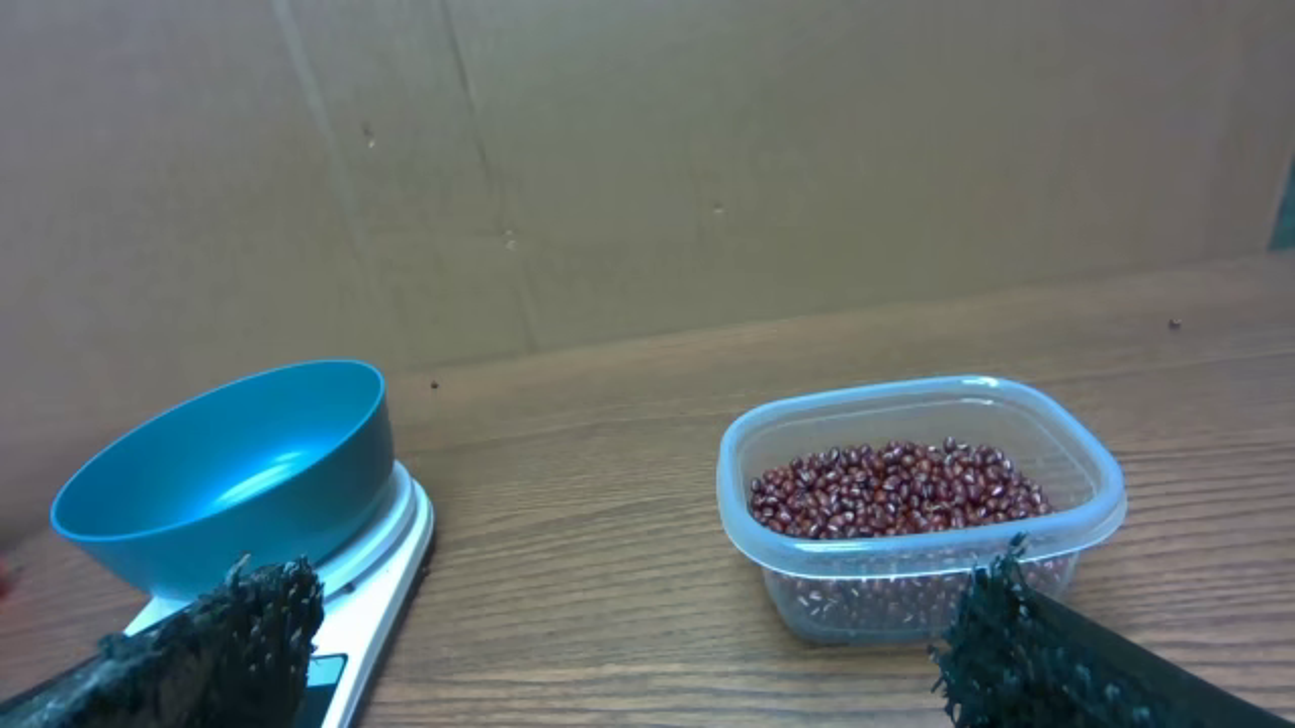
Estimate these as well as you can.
width across the bowl at <860, 589>:
0.15 m
the bowl at <860, 589> depth estimate:
0.25 m
the white scale depth:
0.35 m
